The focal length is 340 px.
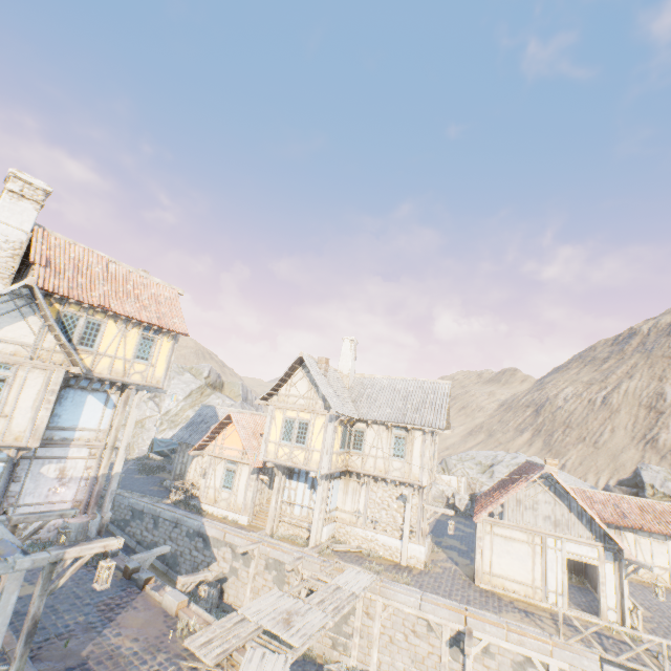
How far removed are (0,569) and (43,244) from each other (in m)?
13.2

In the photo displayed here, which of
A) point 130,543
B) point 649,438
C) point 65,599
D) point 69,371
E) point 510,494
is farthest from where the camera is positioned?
point 649,438

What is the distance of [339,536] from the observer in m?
19.2

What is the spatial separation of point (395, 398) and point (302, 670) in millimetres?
13008

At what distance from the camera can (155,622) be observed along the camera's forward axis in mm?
10094

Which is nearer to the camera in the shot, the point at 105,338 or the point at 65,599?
the point at 65,599

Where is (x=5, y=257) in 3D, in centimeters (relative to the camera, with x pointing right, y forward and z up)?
(-1364, 1388, 323)

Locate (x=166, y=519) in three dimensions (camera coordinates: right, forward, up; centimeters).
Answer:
(-997, 1975, -1083)

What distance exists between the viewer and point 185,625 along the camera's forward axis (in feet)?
32.9

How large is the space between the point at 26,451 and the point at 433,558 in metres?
20.1

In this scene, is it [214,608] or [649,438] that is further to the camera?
[649,438]

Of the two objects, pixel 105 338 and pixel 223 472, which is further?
pixel 223 472

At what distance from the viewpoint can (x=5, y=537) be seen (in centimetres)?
743

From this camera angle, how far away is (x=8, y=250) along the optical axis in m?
14.0

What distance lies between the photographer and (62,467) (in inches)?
566

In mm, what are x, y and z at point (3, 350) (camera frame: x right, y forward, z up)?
(-12224, 12359, -560)

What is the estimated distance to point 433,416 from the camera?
18.9 m

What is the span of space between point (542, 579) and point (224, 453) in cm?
1815

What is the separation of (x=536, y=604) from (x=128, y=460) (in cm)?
3459

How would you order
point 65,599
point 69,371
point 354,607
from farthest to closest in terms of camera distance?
point 354,607
point 69,371
point 65,599

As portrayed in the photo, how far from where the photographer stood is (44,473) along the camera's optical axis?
13883 millimetres

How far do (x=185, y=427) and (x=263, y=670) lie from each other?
70.3 ft

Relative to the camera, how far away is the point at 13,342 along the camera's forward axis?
1255 cm
